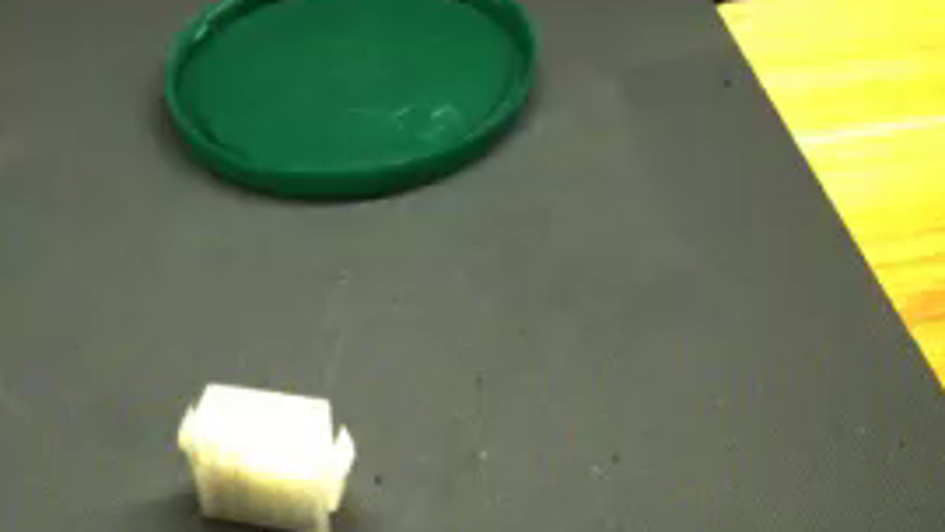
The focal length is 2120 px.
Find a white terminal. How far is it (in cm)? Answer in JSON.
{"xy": [267, 456], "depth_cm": 32.9}
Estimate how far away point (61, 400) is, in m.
0.35
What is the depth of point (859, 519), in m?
0.32
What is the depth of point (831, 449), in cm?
33.0
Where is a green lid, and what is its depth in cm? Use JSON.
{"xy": [355, 78], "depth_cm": 43.0}
